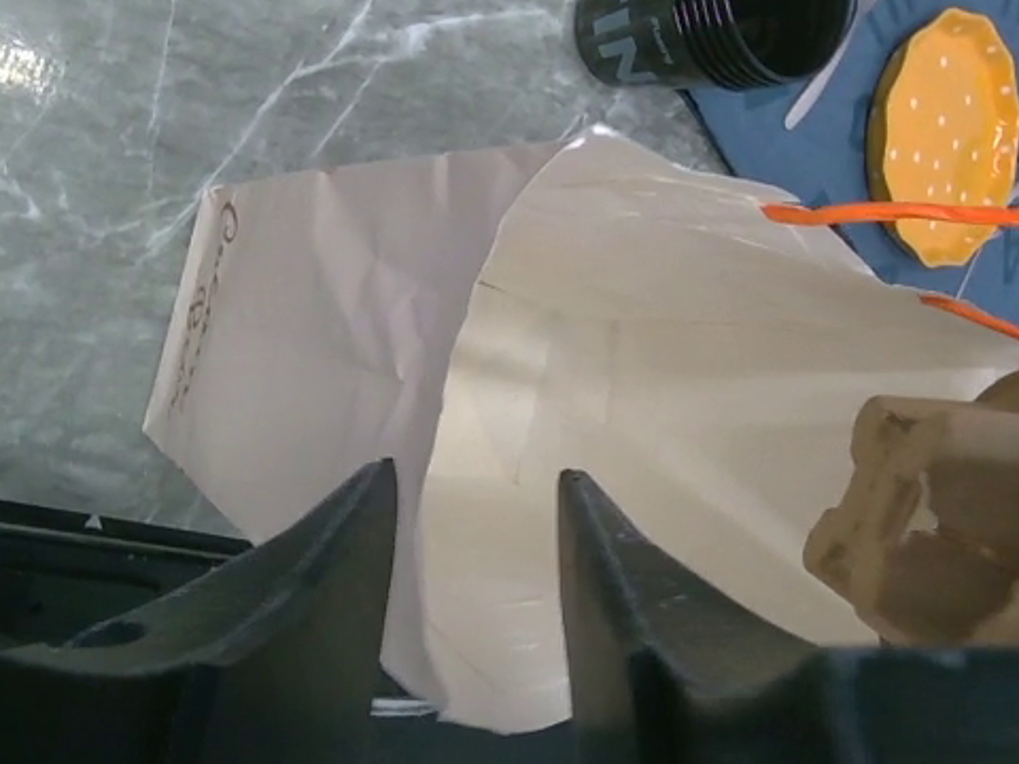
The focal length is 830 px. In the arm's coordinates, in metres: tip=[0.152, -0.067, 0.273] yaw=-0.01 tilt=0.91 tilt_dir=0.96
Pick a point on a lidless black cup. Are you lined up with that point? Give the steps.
Lidless black cup: pixel (731, 26)
Where the gripper would land if lowered straight down: (145, 333)
Offset right in the picture ≈ 0.222 m
Offset up in the picture ≈ 0.135 m
Picture right, in the arm's axes = (cos(yaw), sin(yaw)) = (cos(-0.01), sin(-0.01)) = (1.000, -0.010)
Picture up, in the arm's axes = (-sin(yaw), cos(yaw)) = (0.010, 1.000)
Move = offset right × picture right + offset up × picture up = 0.222 × (1.000, -0.010) + 0.135 × (0.010, 1.000) = (0.223, 0.133) m
Goal = tip + move = (0.152, -0.067) + (0.223, 0.133) = (0.375, 0.066) m
Distance to move = √(0.223² + 0.133²) = 0.260 m
Lined up (within 0.02 m)? 0.260 ≥ 0.02, so no
